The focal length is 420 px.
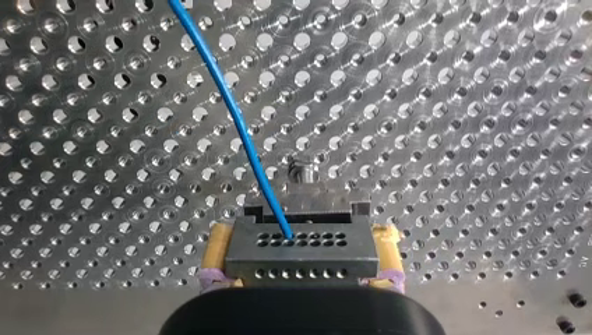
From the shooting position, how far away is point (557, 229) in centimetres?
29.6

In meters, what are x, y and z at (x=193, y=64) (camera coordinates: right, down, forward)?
(-0.058, -0.063, 0.233)

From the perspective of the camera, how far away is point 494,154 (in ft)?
0.871

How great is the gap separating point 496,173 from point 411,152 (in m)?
0.059

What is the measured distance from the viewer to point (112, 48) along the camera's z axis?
0.231 metres

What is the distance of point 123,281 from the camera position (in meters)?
0.311

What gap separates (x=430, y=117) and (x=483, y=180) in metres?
0.061

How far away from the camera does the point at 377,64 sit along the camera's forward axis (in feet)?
0.773

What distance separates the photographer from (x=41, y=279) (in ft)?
1.011

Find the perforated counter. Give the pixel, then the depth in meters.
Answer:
(453, 119), 0.253 meters

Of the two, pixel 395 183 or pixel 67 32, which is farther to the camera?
pixel 395 183

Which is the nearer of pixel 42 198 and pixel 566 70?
pixel 566 70

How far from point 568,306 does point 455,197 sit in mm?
152

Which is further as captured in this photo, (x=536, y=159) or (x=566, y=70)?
(x=536, y=159)

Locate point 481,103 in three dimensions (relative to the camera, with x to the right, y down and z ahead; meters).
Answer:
(0.108, -0.044, 0.249)

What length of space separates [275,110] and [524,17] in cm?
14.3

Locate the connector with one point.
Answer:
(300, 253)

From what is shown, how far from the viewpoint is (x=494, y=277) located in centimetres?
31.7

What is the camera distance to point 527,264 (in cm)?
31.3
